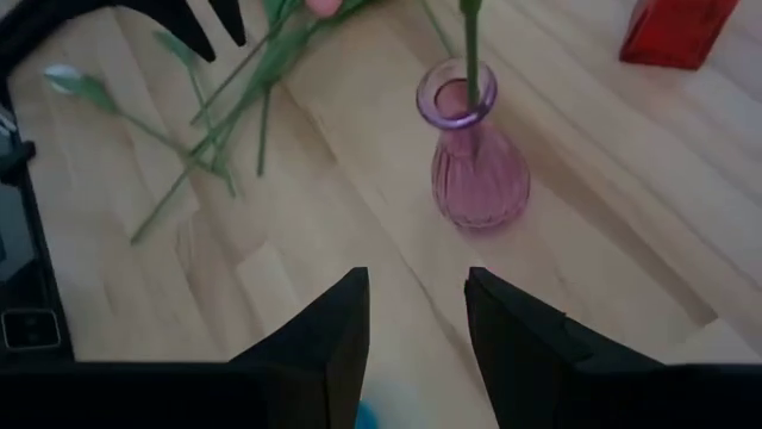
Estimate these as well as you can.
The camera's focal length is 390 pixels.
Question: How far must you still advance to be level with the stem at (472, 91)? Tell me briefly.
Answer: Roughly 0.064 meters.

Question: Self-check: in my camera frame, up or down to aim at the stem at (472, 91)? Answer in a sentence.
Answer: The answer is up.

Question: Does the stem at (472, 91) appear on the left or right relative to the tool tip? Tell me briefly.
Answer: Going by the photo, right.

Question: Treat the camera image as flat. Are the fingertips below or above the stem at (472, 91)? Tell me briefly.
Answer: In the camera image, the fingertips are below the stem at (472, 91).

